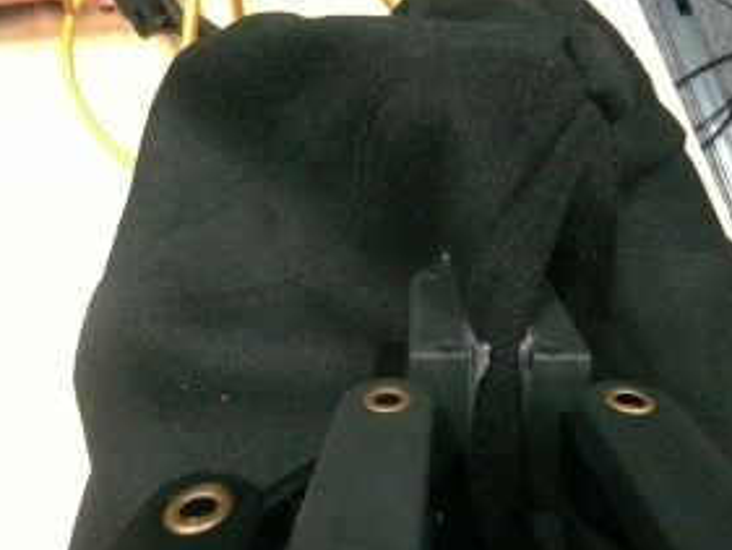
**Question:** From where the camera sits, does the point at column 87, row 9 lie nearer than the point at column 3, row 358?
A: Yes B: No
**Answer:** B

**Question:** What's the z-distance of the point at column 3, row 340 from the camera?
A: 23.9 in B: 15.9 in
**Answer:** B

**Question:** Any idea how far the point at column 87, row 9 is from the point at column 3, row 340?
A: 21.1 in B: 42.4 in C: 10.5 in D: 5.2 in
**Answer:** C

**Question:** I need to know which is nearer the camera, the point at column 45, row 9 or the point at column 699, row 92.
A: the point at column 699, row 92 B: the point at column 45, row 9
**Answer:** B

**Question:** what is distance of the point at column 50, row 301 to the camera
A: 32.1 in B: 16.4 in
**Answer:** B

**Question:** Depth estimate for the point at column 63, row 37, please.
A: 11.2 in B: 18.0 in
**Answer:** B

